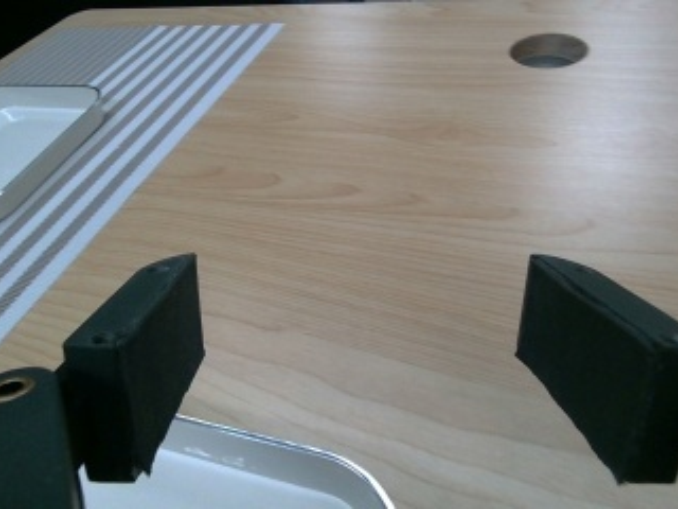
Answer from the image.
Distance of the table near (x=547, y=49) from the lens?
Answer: about 325 mm
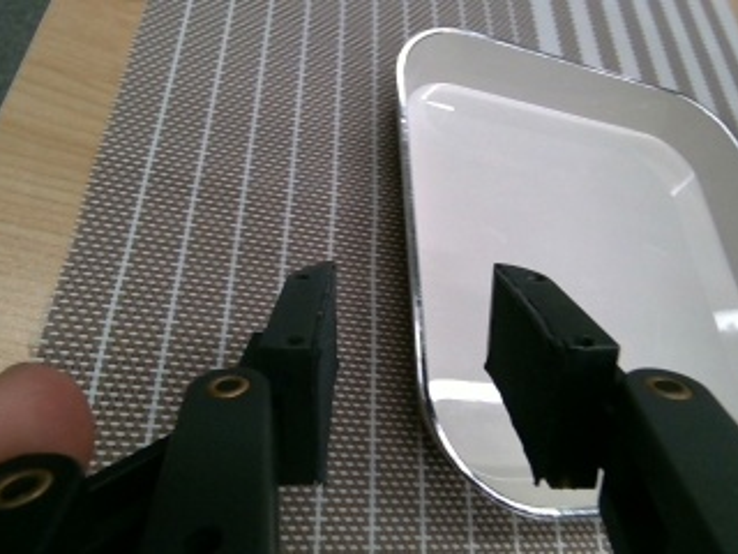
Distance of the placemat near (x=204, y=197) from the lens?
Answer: about 134 mm
